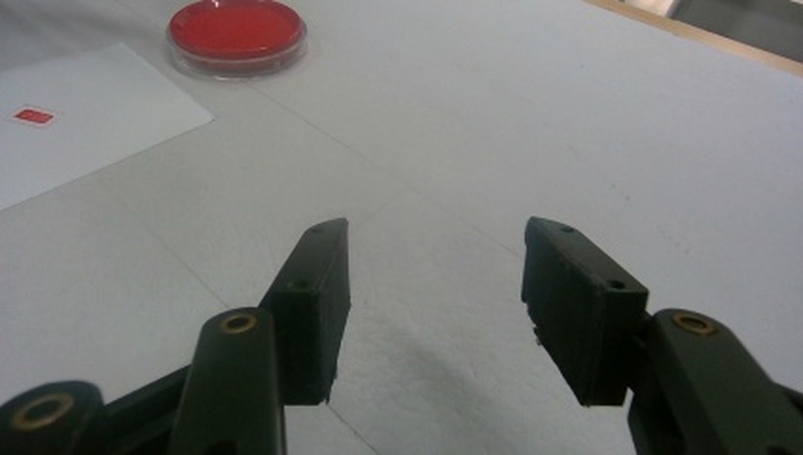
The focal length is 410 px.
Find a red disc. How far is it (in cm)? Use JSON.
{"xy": [230, 29], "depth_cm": 24.0}
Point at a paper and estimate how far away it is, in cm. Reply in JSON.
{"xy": [89, 105], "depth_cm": 20.4}
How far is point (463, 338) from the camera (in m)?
0.14
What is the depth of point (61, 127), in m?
0.19
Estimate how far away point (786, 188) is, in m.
0.22
